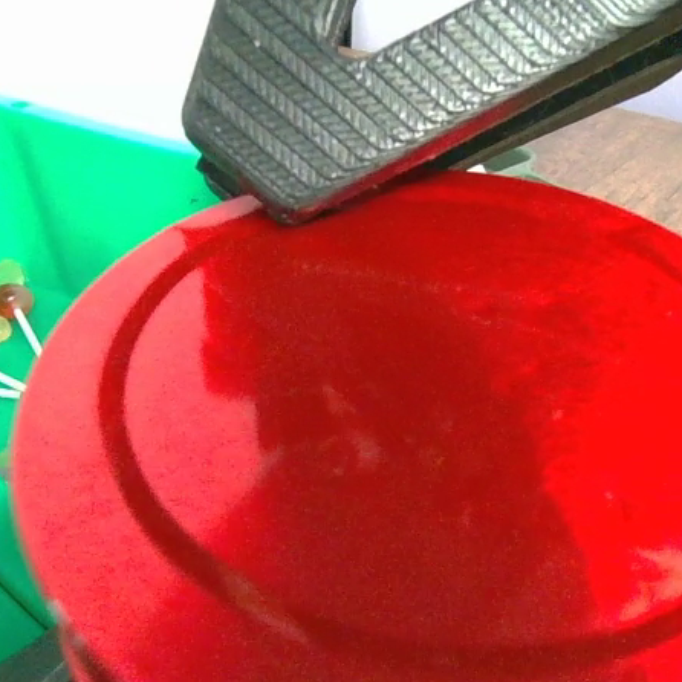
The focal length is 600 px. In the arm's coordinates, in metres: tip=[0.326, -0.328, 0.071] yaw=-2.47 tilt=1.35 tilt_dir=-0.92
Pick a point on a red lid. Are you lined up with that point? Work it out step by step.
Red lid: at (462, 447)
Where the gripper would land, going straight down: (409, 578)
Gap right in the image ≈ 0.000 m
Gap up in the image ≈ -0.023 m (measured parallel to the ground, though from here the point appears above the landing spot)
Image right, in the arm's axes = (cos(yaw), sin(yaw)) = (cos(-2.47), sin(-2.47)) = (-0.783, -0.622)
Image up, in the arm's axes = (-sin(yaw), cos(yaw)) = (0.622, -0.783)
Move = gap right × image right + gap up × image up = 0.000 × (-0.783, -0.622) + (-0.023) × (0.622, -0.783) = (-0.014, 0.018) m
Target = tip + move = (0.326, -0.328) + (-0.014, 0.018) = (0.312, -0.310) m
Length of the move = √((-0.014)² + 0.018²) = 0.023 m
Lined up (within 0.02 m)? 0.023 ≥ 0.02, so no
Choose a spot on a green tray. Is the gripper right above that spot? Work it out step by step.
Green tray: at (57, 193)
Where the gripper would land, going straight down: (409, 578)
Gap right in the image ≈ -0.130 m
Gap up in the image ≈ 0.157 m
Image right, in the arm's axes = (cos(yaw), sin(yaw)) = (cos(-2.47), sin(-2.47)) = (-0.783, -0.622)
Image up, in the arm's axes = (-sin(yaw), cos(yaw)) = (0.622, -0.783)
Move = gap right × image right + gap up × image up = -0.130 × (-0.783, -0.622) + 0.157 × (0.622, -0.783) = (0.199, -0.042) m
Target = tip + move = (0.326, -0.328) + (0.199, -0.042) = (0.525, -0.370) m
Length of the move = √(0.199² + (-0.042)²) = 0.203 m
Lined up (within 0.02 m)? 0.203 ≥ 0.02, so no
